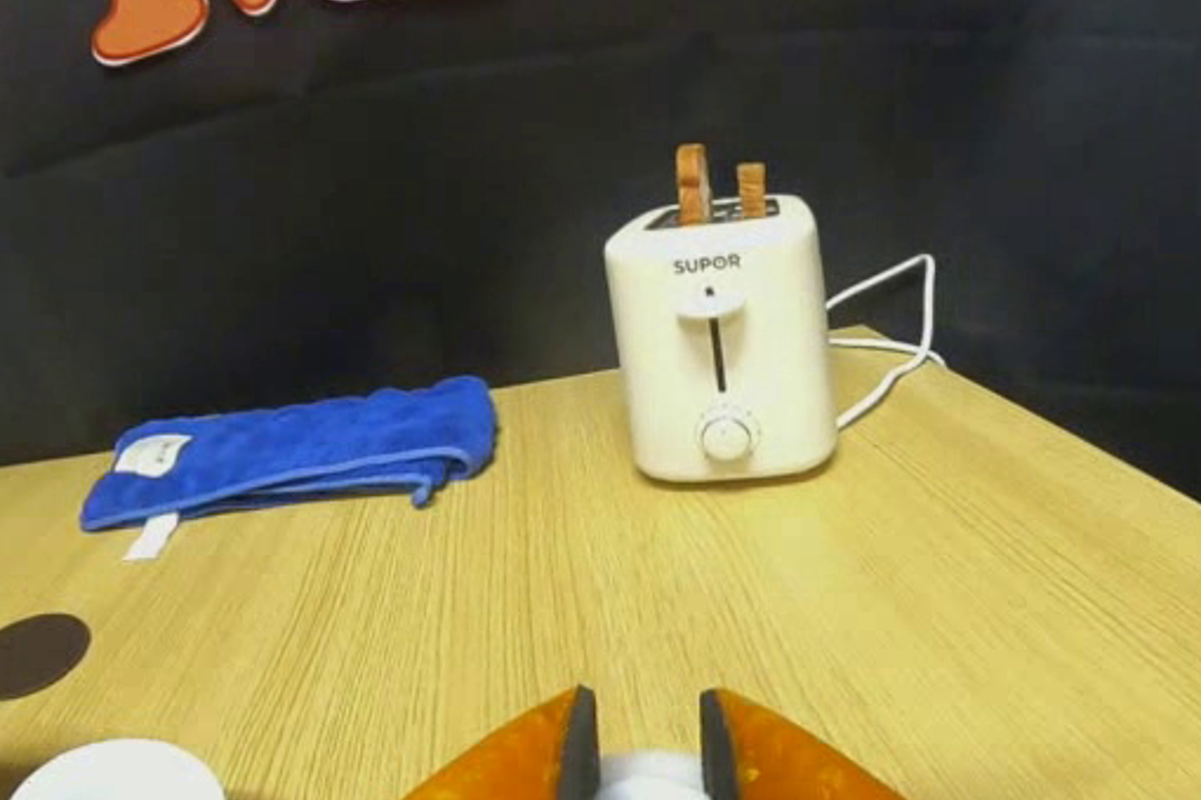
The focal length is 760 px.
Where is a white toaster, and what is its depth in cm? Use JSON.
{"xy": [719, 297], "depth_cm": 39.7}
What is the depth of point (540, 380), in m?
0.691
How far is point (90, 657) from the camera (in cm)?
30.2
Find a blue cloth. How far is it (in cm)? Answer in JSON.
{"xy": [406, 438], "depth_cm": 53.4}
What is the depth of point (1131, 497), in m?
0.320
